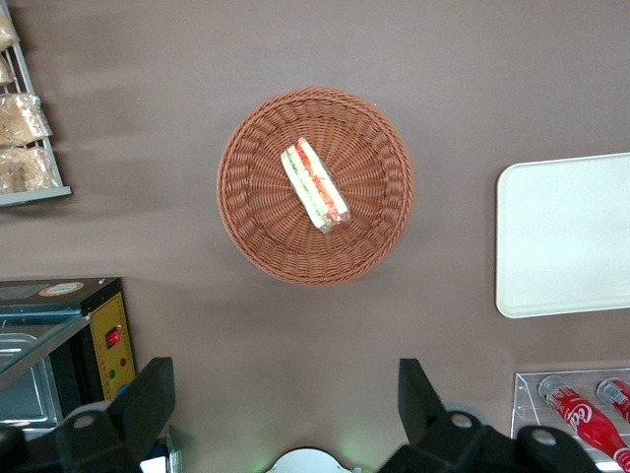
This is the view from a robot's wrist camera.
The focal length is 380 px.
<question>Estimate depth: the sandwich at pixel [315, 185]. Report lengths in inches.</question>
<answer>20.4 inches</answer>
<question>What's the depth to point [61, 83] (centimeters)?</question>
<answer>58.6 centimeters</answer>
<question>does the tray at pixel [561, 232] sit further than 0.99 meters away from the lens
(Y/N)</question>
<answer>N</answer>
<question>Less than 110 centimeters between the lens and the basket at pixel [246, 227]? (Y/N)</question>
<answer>Y</answer>
